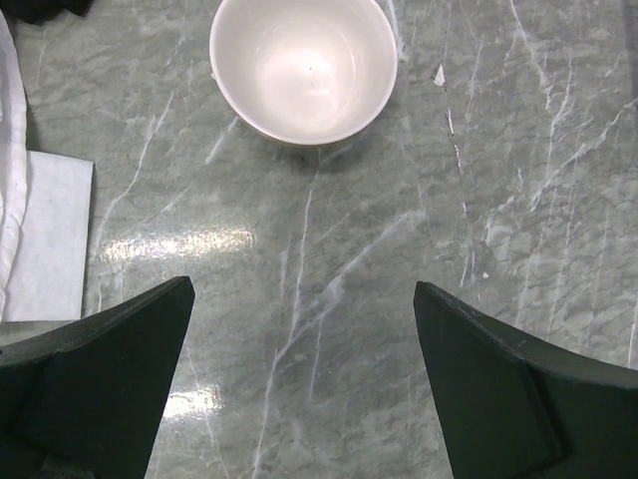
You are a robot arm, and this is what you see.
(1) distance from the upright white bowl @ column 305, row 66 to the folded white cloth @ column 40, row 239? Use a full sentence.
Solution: The upright white bowl @ column 305, row 66 and the folded white cloth @ column 40, row 239 sit about 8.5 in from each other.
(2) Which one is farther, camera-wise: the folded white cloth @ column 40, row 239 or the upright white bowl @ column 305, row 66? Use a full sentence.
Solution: In this photo, of the folded white cloth @ column 40, row 239 and the upright white bowl @ column 305, row 66, the more distant one is the upright white bowl.
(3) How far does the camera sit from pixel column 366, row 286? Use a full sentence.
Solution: The distance between the lens and pixel column 366, row 286 is 11.5 in.
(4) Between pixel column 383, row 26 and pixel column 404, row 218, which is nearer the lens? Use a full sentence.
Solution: Of pixel column 383, row 26 and pixel column 404, row 218, the one nearer the lens is pixel column 383, row 26.
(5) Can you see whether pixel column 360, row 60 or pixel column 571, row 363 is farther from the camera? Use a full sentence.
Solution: Of pixel column 360, row 60 and pixel column 571, row 363, the one with the larger depth is pixel column 360, row 60.
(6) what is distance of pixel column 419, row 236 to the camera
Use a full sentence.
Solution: Pixel column 419, row 236 is at a depth of 11.9 in.
